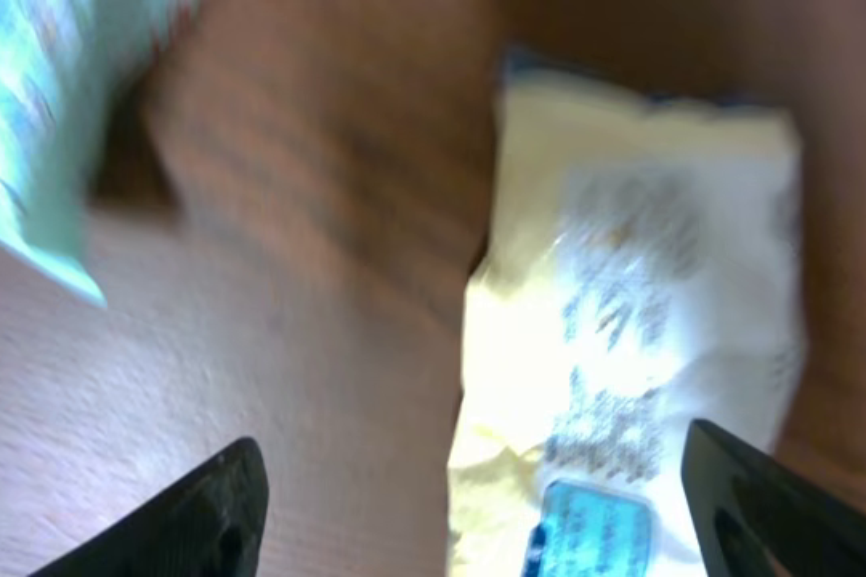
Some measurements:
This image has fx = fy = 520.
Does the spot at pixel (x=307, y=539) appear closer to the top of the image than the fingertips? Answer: No
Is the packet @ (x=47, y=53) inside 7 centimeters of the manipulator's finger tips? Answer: No
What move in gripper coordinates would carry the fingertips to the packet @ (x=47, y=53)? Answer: 8.6 centimeters to the left, 7.1 centimeters up, 4.4 centimeters forward
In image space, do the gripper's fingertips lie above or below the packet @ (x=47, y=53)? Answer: Below
